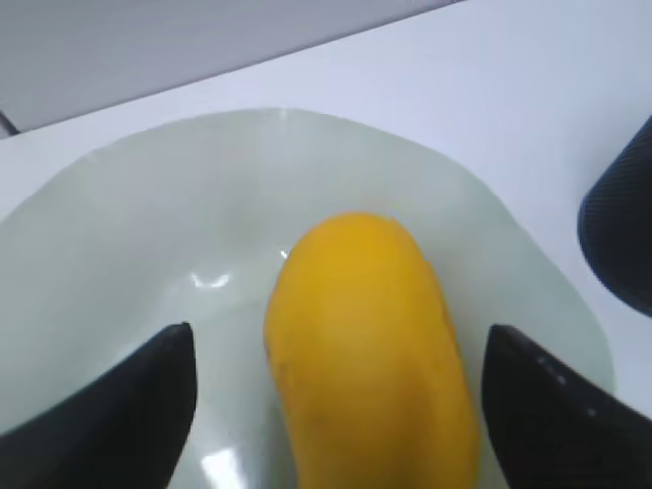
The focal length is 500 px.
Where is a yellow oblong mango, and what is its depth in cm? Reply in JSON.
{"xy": [365, 364], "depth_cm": 14.8}
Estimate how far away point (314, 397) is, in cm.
15.1
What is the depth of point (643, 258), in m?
0.189
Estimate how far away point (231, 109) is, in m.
0.261
